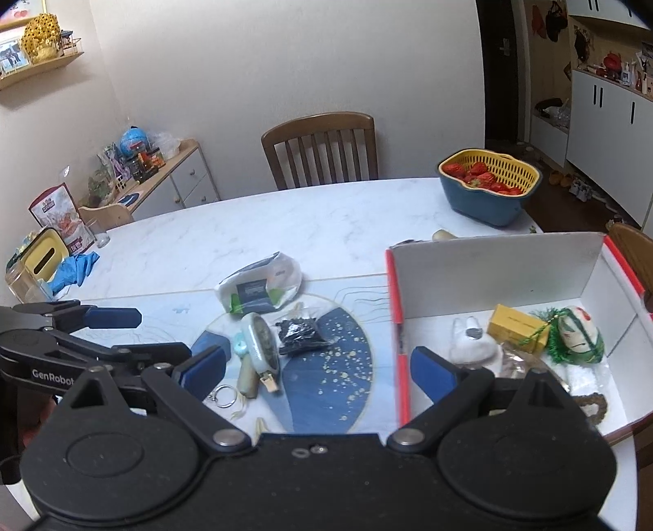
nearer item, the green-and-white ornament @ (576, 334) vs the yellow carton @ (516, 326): green-and-white ornament
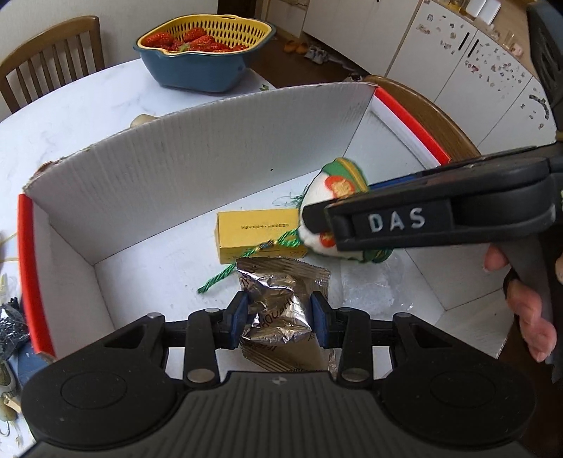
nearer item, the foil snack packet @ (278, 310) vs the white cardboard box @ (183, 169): foil snack packet
